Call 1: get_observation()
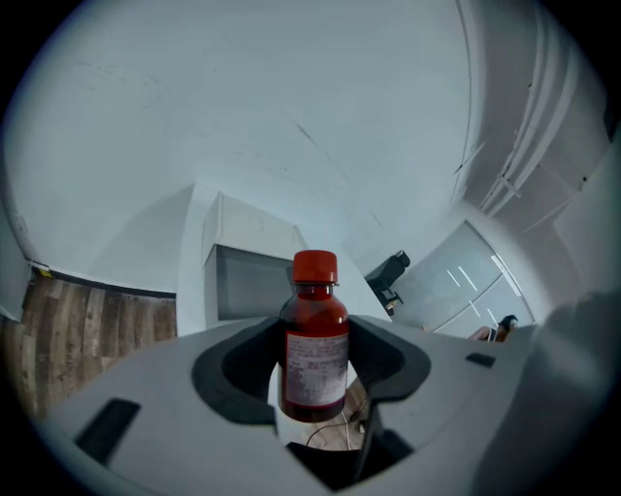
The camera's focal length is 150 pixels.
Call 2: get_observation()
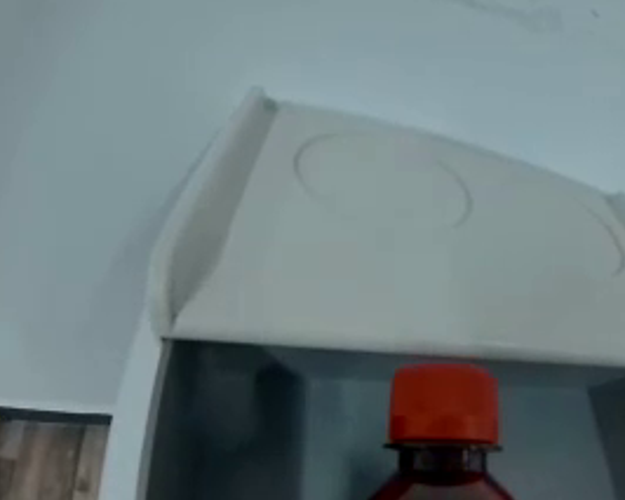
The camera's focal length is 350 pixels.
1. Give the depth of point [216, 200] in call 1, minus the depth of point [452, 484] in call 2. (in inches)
7.7 in
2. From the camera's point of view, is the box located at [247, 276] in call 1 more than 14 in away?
no
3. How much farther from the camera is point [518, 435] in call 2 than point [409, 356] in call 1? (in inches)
3.4 in
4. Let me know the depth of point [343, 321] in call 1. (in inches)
3.1 in
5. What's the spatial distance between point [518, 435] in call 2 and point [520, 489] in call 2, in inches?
1.1 in
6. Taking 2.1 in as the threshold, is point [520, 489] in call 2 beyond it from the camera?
yes
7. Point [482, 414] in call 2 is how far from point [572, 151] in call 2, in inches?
15.0 in
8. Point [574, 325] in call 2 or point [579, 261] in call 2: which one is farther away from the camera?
point [579, 261] in call 2
